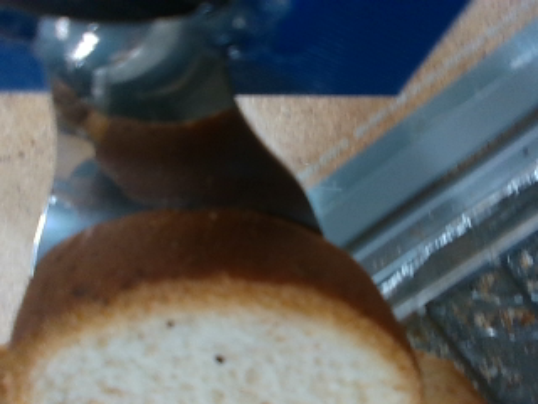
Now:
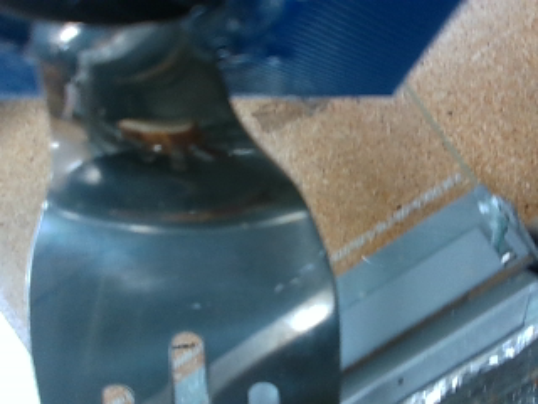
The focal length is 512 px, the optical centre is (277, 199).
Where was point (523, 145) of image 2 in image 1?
out of view
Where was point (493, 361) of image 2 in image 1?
out of view
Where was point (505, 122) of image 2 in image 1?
out of view
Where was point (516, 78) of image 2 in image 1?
out of view
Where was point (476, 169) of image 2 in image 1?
out of view
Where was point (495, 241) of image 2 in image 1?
out of view
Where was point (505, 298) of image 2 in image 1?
out of view
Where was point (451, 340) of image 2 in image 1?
out of view
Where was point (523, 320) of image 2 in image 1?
out of view
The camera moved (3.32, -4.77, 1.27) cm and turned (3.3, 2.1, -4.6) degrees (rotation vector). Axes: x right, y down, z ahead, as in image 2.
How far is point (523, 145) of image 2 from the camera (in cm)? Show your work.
In image 1: out of view, so can't triangulate
Estimated depth ≈ 21.1 cm
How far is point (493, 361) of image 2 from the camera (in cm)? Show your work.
In image 1: out of view, so can't triangulate
Estimated depth ≈ 13.3 cm
